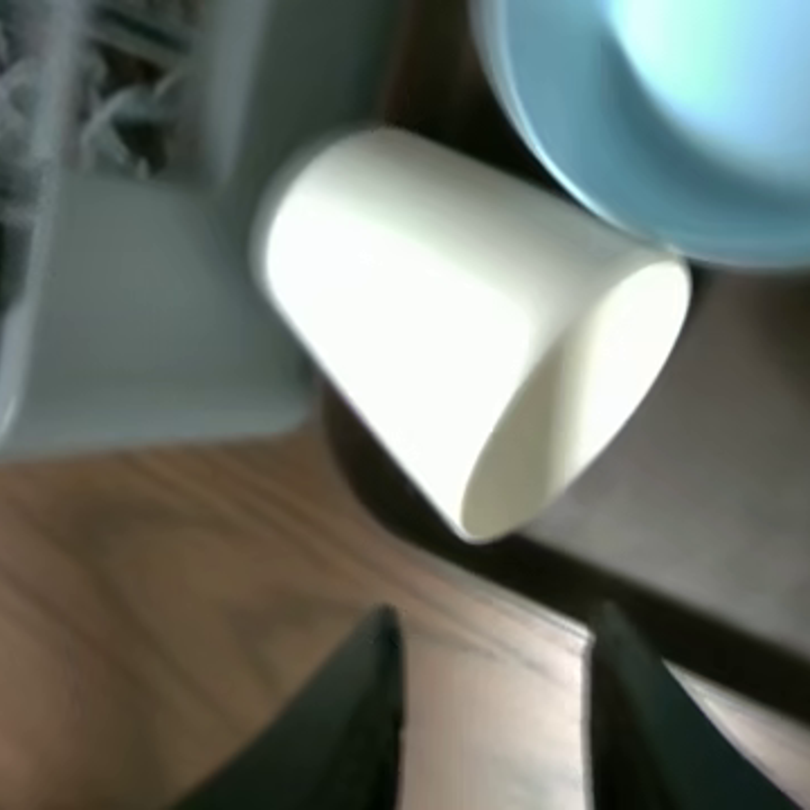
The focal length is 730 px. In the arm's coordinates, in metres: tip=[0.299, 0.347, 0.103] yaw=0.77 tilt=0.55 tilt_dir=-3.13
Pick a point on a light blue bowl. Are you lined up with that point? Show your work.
Light blue bowl: at (734, 214)
Where the gripper would land: (653, 514)
Error right in the picture ≈ 0.020 m
Error up in the picture ≈ 0.074 m
Picture right, in the arm's axes = (cos(yaw), sin(yaw)) = (cos(0.77), sin(0.77)) = (0.718, 0.696)
Picture up, in the arm's axes = (-sin(yaw), cos(yaw)) = (-0.696, 0.718)
Move = error right · picture right + error up · picture up = 0.020 · (0.718, 0.696) + 0.074 · (-0.696, 0.718) = (-0.037, 0.067) m
Goal = tip + move = (0.299, 0.347) + (-0.037, 0.067) = (0.262, 0.414) m
Length of the move = √((-0.037)² + 0.067²) = 0.077 m
Lined up (within 0.02 m)? 0.077 ≥ 0.02, so no
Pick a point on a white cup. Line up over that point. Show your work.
White cup: at (484, 313)
Where the gripper would land: (653, 514)
Error right in the picture ≈ -0.016 m
Error up in the picture ≈ 0.048 m
Picture right, in the arm's axes = (cos(yaw), sin(yaw)) = (cos(0.77), sin(0.77)) = (0.718, 0.696)
Picture up, in the arm's axes = (-sin(yaw), cos(yaw)) = (-0.696, 0.718)
Move = error right · picture right + error up · picture up = -0.016 · (0.718, 0.696) + 0.048 · (-0.696, 0.718) = (-0.045, 0.023) m
Goal = tip + move = (0.299, 0.347) + (-0.045, 0.023) = (0.254, 0.370) m
Length of the move = √((-0.045)² + 0.023²) = 0.051 m
Lined up before the move (within 0.02 m)? 0.051 ≥ 0.02, so no
